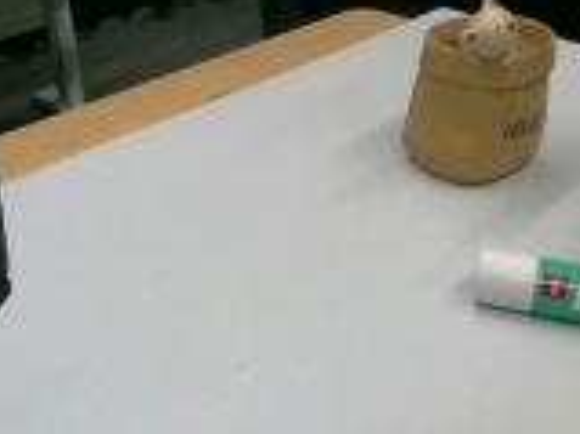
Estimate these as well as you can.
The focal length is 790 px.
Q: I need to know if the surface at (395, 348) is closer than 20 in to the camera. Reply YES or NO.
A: YES
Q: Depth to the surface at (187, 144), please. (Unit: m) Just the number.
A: 0.507
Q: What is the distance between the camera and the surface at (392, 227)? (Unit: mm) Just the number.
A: 424
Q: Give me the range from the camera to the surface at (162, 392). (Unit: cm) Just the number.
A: 32.6
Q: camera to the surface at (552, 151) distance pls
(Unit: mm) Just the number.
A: 494
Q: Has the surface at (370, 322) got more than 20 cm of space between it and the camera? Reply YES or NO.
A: YES
